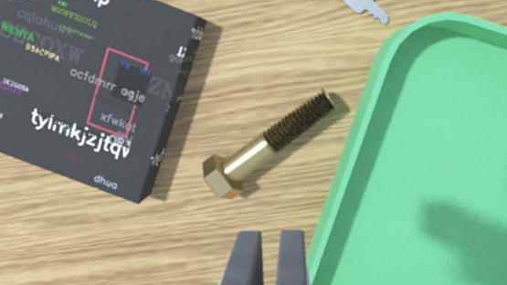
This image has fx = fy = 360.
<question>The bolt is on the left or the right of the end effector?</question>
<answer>left</answer>
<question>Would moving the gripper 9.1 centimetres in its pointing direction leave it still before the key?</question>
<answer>Yes.</answer>
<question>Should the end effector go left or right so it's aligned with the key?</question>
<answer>right</answer>
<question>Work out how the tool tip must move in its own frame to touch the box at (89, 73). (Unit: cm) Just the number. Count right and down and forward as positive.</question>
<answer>[-13.8, -5.5, +16.1]</answer>
